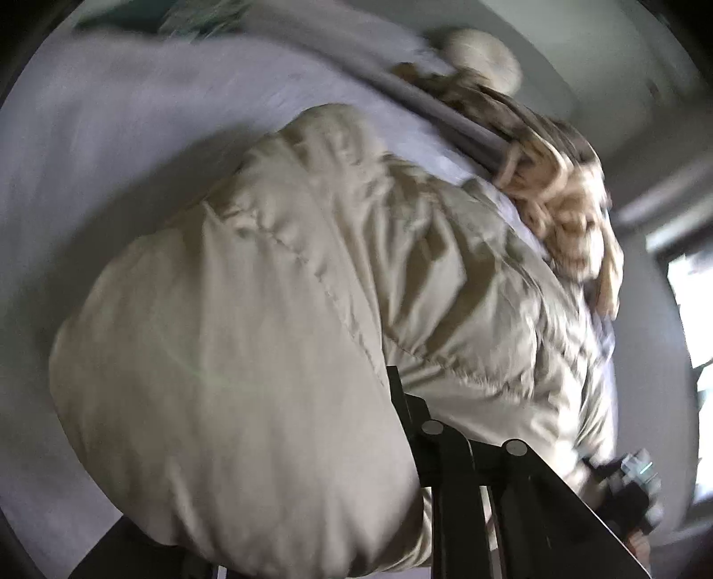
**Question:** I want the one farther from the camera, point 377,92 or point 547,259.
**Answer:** point 547,259

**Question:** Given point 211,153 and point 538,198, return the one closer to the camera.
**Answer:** point 211,153

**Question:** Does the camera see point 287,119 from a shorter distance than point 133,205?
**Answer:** no

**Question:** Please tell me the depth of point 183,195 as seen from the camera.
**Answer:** 0.147 metres

